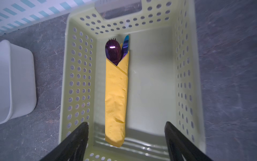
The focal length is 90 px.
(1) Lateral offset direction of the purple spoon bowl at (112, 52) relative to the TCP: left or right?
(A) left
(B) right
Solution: (A) left
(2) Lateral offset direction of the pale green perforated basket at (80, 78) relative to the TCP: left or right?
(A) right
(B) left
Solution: (B) left
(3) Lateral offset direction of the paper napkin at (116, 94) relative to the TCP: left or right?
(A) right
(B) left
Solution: (B) left
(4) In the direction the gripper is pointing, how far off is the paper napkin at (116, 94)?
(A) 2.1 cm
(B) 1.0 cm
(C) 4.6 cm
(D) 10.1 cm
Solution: (D) 10.1 cm
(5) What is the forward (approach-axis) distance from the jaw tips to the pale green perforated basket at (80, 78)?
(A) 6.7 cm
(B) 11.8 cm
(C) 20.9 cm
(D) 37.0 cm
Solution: (B) 11.8 cm
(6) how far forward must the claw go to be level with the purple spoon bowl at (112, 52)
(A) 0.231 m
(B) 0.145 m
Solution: (B) 0.145 m
